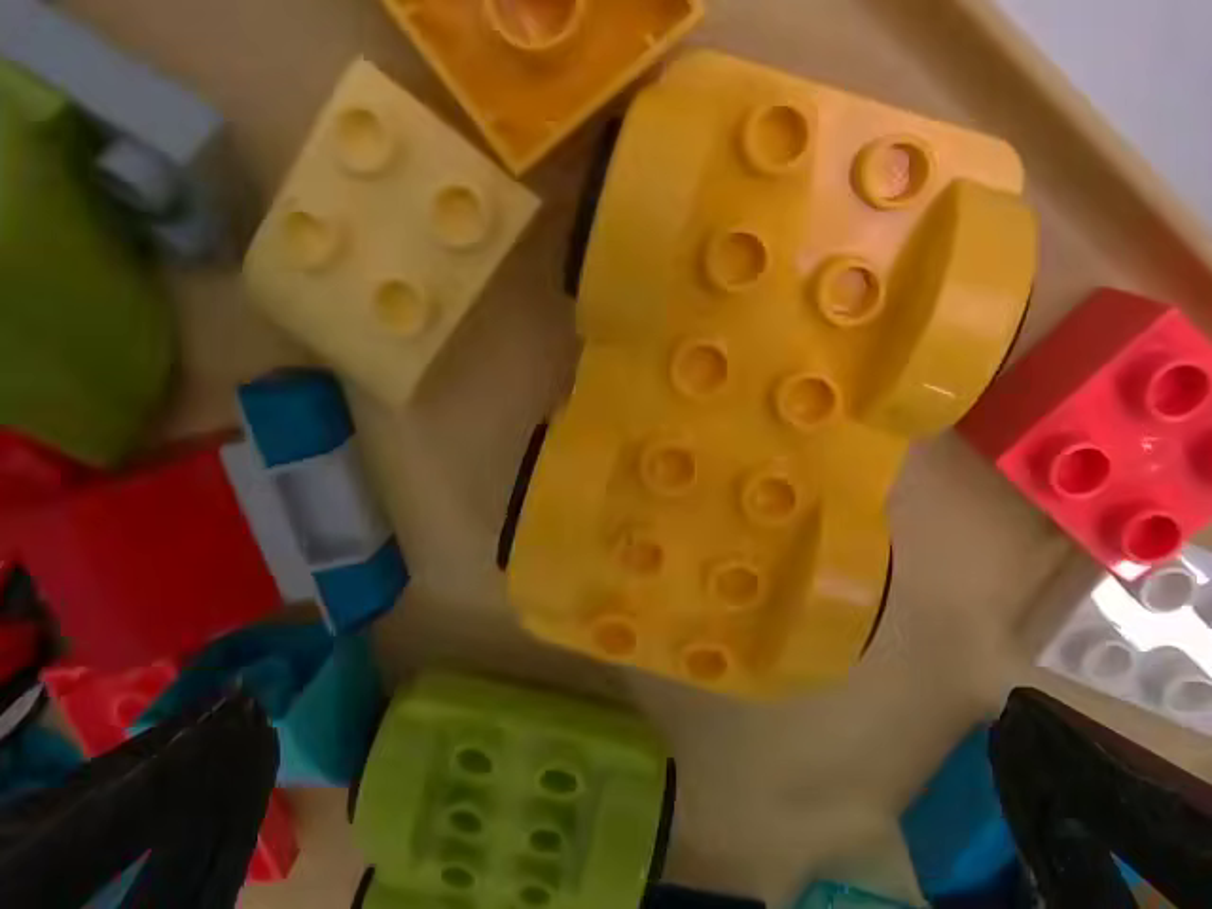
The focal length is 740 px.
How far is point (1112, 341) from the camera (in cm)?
10.7
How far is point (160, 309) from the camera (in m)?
0.126
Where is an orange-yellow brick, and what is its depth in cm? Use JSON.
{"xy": [552, 65], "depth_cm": 9.6}
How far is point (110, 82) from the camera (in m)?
0.096
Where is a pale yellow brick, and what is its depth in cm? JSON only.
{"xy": [389, 228], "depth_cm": 10.7}
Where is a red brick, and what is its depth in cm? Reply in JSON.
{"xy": [1118, 427], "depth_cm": 10.7}
